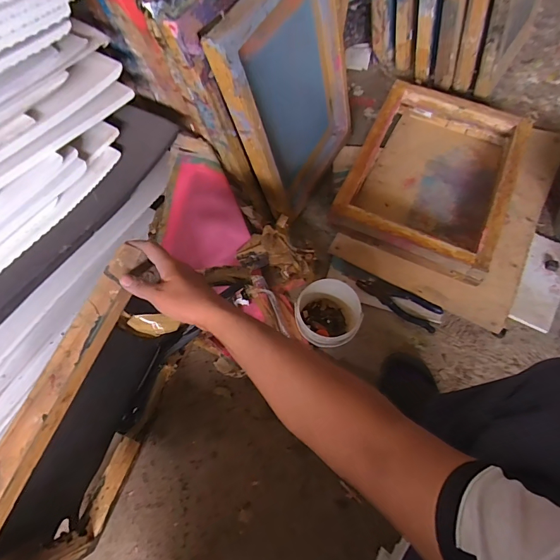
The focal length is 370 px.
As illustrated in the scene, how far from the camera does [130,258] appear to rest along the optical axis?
48.6 cm

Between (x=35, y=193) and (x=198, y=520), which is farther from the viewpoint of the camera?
(x=198, y=520)

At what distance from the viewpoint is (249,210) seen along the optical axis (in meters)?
0.76

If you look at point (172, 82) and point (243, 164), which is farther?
point (243, 164)

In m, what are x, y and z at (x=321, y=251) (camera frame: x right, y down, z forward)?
(0.101, -0.070, 0.895)

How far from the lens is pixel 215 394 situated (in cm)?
74.5

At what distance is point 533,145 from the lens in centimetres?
85.1

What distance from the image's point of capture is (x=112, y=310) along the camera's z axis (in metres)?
0.47

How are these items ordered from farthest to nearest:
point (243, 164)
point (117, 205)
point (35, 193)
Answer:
point (243, 164), point (117, 205), point (35, 193)

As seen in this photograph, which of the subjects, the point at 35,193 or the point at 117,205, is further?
the point at 117,205

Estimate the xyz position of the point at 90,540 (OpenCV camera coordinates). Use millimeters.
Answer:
(-326, 448, 628)

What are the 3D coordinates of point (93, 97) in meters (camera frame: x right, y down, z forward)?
(-0.294, -0.288, 0.576)

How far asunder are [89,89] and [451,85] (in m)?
0.91

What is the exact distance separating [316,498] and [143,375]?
39.3 cm

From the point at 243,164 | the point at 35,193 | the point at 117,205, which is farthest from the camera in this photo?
the point at 243,164

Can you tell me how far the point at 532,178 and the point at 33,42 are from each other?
98.7 cm

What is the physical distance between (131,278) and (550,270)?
87.1cm

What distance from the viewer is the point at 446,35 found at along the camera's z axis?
2.967ft

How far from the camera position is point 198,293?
44.3 centimetres

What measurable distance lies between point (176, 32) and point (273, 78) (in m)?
0.22

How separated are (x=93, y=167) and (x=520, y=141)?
36.29 inches

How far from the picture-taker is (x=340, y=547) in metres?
0.64

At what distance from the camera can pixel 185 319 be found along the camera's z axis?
45.2 cm
